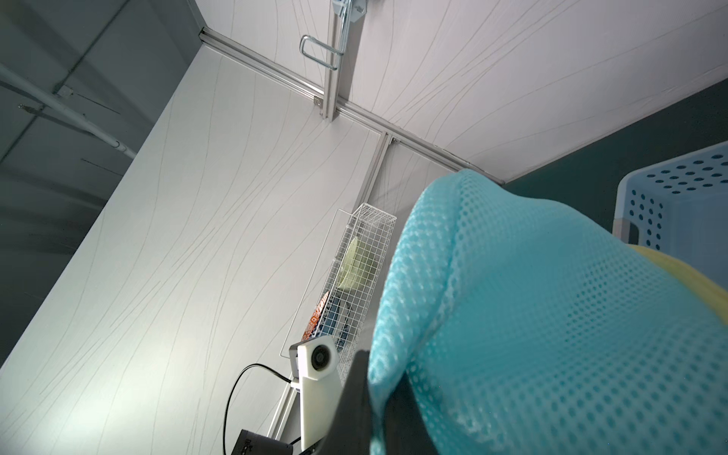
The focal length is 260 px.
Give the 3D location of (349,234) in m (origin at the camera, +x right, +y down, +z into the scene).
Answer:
(-0.065, 0.033, 0.714)

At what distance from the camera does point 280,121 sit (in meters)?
0.716

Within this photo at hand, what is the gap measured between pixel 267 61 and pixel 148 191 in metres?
0.438

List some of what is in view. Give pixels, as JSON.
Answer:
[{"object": "bag", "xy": [552, 314]}]

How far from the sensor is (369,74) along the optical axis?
658 mm

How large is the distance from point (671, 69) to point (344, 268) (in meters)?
0.672

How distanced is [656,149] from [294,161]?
74.6cm

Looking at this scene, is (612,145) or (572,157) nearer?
(612,145)

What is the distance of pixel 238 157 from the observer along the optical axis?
671 mm

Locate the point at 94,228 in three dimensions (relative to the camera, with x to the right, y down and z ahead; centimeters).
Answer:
(-62.1, 1.4, 56.8)

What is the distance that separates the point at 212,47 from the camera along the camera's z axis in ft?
2.294

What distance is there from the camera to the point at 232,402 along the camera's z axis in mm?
588

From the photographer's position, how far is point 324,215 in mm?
706

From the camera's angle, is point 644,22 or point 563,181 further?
point 563,181

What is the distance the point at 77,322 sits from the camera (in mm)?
533

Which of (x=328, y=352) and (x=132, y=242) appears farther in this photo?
(x=132, y=242)

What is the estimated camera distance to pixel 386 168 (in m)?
0.779

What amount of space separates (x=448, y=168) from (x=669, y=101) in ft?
1.567
